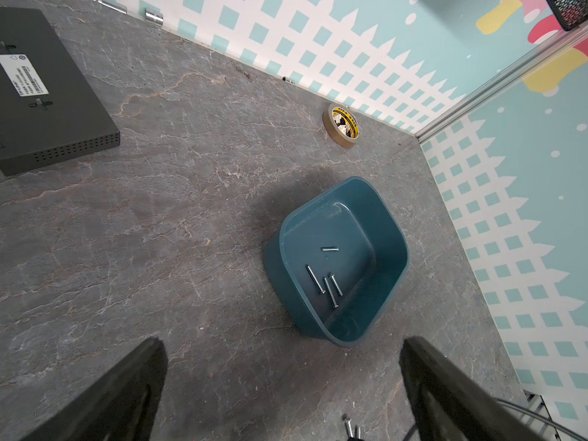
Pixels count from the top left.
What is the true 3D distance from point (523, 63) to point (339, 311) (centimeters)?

It's about 79.8 centimeters.

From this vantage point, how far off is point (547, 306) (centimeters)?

Maybe 63.8 centimeters.

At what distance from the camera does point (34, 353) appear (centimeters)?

It's about 18.0 centimeters away.

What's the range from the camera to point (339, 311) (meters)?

Looks like 0.364 meters.

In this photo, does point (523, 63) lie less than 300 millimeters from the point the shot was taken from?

nope

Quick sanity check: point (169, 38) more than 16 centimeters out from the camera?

yep

